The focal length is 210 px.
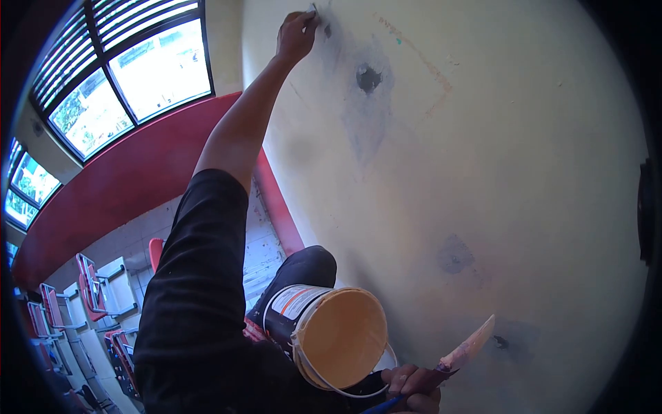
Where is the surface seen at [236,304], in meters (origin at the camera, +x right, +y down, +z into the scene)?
(-0.093, 0.090, 0.179)

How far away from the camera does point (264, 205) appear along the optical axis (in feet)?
8.22

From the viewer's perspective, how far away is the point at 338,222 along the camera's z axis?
608 millimetres

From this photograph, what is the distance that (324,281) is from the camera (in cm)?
52.3

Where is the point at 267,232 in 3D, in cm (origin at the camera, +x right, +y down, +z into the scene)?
(-74.2, 23.6, 237.3)

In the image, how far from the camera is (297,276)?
0.48m

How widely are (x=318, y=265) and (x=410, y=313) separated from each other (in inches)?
9.86

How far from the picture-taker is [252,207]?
2.54 m

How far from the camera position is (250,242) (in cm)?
235.6

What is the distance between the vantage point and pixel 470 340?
17.2cm

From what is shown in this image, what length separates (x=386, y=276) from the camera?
45.5 centimetres

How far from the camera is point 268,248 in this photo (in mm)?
2334

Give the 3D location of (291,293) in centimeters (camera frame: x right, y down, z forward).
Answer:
(-7.6, 15.5, 38.0)
